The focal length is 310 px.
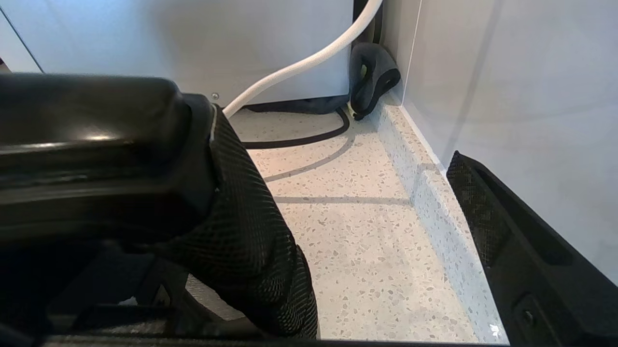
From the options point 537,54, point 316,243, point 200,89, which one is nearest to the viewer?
point 537,54

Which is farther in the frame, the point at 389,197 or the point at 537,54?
the point at 389,197

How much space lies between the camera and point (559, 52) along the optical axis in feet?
0.42

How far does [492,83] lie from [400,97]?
143 mm

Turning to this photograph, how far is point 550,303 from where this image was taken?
0.06 m

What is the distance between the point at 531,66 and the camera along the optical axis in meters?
0.14

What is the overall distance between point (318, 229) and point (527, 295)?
20.0cm

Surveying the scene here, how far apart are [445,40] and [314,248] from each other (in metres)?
0.18

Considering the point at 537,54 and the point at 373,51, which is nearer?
the point at 537,54

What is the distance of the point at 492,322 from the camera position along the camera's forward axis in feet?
0.61

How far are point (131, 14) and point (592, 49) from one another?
0.31 meters

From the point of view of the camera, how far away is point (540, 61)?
0.14m

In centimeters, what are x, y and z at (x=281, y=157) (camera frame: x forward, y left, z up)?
(31.7, 2.9, 1.7)

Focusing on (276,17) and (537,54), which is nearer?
(537,54)

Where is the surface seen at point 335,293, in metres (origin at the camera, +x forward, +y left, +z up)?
(0.228, -0.019, -0.087)

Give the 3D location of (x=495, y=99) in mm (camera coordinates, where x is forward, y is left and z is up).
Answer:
(170, -102, 42)

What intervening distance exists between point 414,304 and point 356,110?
210 mm

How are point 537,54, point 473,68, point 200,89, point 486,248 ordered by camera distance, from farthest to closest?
point 200,89 > point 473,68 > point 537,54 > point 486,248

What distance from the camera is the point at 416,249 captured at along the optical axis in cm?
25.0

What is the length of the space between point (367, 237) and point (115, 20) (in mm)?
283

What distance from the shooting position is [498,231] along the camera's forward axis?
0.09 metres

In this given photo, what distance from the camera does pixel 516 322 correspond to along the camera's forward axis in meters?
0.07

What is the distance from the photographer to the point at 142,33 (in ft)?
0.90
